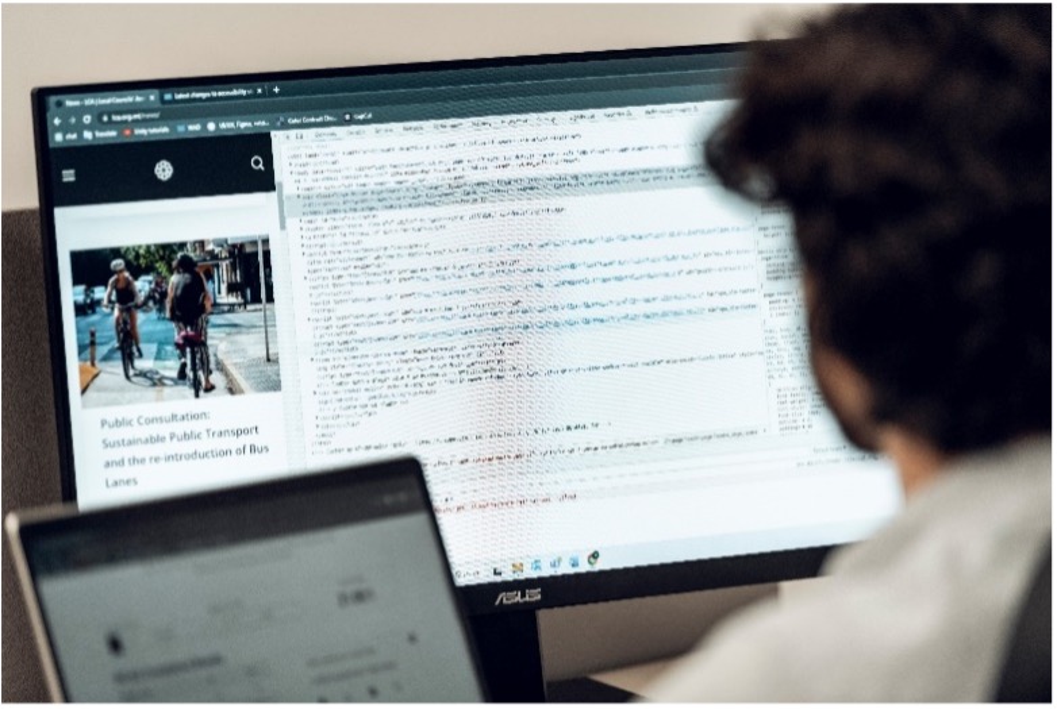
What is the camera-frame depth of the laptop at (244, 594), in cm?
135.2
